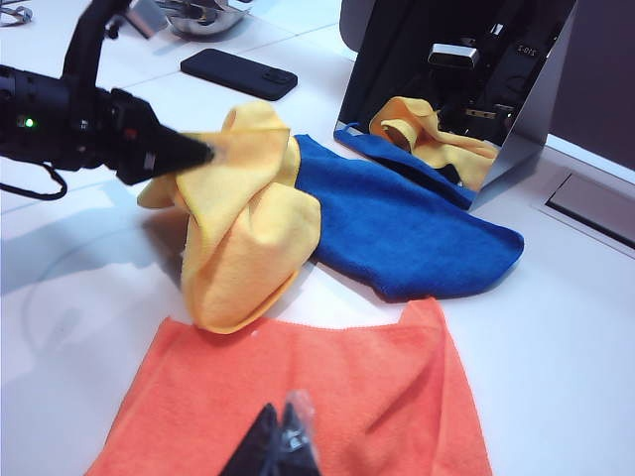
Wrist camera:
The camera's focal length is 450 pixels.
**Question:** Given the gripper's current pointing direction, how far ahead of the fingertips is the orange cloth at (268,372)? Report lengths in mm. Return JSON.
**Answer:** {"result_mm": 157}

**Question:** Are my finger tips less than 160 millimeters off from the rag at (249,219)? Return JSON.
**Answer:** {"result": false}

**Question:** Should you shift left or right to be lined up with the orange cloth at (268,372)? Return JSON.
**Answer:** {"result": "left"}

